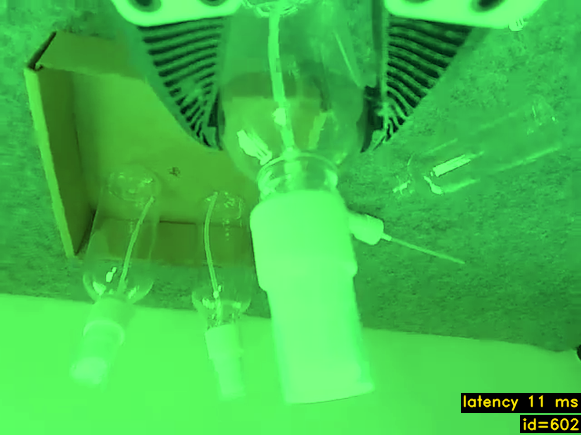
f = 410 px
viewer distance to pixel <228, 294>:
27.0 centimetres.
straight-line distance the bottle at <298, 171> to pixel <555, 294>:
53.6 centimetres.
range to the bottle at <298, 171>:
9.1 centimetres.
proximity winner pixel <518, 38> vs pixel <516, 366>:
Pixel <518, 38>.
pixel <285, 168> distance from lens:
9.3 centimetres.
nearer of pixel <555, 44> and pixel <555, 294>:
Pixel <555, 44>.
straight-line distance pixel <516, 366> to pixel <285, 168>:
63.6 centimetres.
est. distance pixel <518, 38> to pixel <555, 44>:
2.7 centimetres.
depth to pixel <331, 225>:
8.3 centimetres.
